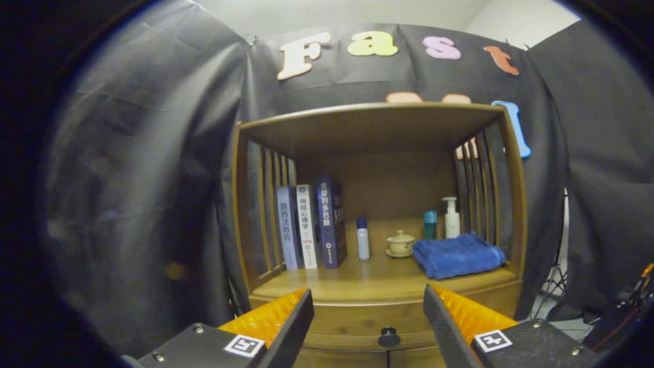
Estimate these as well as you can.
In camera coordinates, the pump bottle at (450, 217) has a depth of 71.1 centimetres.
The range from the camera to the saucer at (399, 256) is 70.2 centimetres.
Checking the surface at (224, 191) against the small white bottle at (362, 238), the farther from the camera turns out to be the surface at (224, 191).
Measured from the camera, the countertop at (371, 277) is 54.8 centimetres away.
Of the surface at (538, 252) and the folded blue towel at (458, 255), the one nearer the lens is the folded blue towel at (458, 255).
